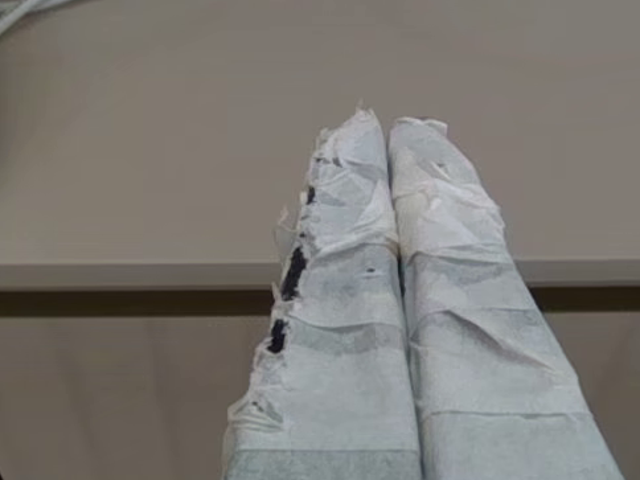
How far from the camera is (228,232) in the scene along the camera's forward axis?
1.254ft

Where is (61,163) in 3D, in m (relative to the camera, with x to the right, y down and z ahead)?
(-0.123, -0.037, 0.409)

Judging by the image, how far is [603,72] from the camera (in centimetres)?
46.4

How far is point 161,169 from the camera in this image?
0.41 meters

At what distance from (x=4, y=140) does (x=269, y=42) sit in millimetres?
150

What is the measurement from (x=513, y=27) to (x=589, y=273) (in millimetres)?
173

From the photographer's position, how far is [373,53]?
18.46 inches

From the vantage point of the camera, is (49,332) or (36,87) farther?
(36,87)

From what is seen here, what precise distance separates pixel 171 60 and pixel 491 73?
0.564ft

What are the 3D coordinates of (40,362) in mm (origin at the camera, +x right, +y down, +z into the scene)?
(-133, 58, 415)

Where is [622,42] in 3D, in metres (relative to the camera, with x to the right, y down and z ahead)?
(0.170, -0.111, 0.483)

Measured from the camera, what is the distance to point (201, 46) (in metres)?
0.47

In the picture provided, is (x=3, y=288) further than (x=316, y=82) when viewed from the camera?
No

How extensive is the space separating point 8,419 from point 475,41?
32.3 cm

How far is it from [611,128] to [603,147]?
16mm

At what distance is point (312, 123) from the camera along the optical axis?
0.43 meters

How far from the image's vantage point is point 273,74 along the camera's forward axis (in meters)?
0.46

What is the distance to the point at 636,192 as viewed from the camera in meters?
0.41

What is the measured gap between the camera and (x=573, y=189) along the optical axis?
0.41m

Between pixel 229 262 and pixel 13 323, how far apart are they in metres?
0.11

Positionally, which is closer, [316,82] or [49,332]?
[49,332]
